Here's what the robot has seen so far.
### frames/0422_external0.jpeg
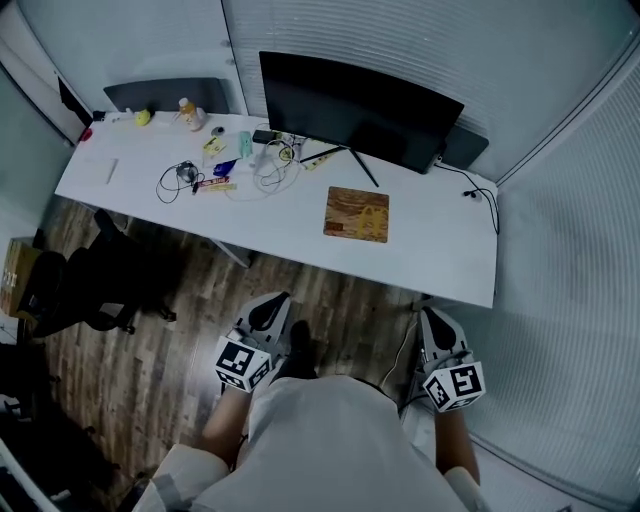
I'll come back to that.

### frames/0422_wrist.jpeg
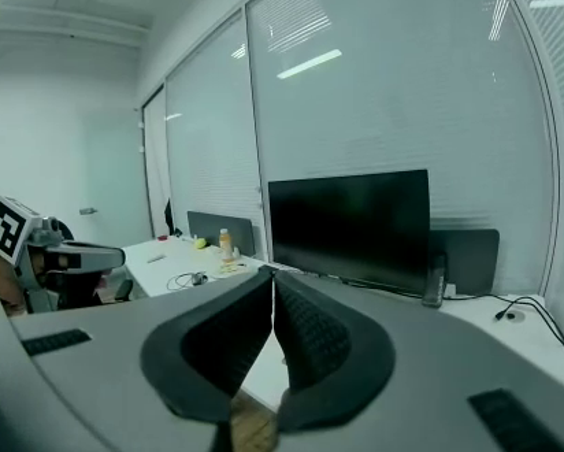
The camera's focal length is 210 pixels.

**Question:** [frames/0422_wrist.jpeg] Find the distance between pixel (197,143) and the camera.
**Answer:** 1.39 metres.

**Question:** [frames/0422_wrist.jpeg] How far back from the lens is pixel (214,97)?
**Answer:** 1.17 metres.

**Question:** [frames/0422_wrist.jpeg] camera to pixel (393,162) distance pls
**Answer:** 0.67 metres.

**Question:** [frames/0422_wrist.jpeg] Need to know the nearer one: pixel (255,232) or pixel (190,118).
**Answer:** Pixel (255,232).

